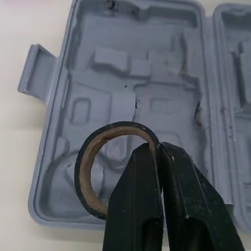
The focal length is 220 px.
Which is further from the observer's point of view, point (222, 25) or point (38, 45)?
point (222, 25)

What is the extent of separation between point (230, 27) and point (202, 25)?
37 mm

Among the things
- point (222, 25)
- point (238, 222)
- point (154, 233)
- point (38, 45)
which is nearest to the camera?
point (154, 233)

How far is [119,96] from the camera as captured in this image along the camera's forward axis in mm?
165

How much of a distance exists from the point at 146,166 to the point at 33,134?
12.6cm

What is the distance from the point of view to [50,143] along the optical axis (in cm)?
14.9

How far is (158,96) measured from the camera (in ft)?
0.58

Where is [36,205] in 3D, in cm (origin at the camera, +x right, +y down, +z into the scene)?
(-5.3, 4.8, 13.2)

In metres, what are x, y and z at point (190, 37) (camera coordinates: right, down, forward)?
(0.056, -0.076, 0.185)

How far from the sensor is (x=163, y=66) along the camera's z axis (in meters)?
0.18

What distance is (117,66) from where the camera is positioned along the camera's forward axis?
17.3 cm

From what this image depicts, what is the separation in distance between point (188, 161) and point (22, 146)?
136 millimetres

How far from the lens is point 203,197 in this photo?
2.42 inches

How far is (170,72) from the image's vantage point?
0.601 feet

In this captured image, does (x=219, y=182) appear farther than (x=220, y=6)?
No

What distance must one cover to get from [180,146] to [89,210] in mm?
96

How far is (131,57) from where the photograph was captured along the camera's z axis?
0.588 feet

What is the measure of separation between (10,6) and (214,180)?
24.5 cm

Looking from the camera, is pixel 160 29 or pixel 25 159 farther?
pixel 160 29

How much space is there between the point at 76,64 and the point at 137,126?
0.12 meters

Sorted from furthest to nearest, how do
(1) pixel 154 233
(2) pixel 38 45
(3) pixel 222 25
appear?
(3) pixel 222 25 → (2) pixel 38 45 → (1) pixel 154 233

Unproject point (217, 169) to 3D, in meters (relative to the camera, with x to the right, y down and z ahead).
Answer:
(0.061, 0.030, 0.140)

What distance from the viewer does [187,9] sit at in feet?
0.65
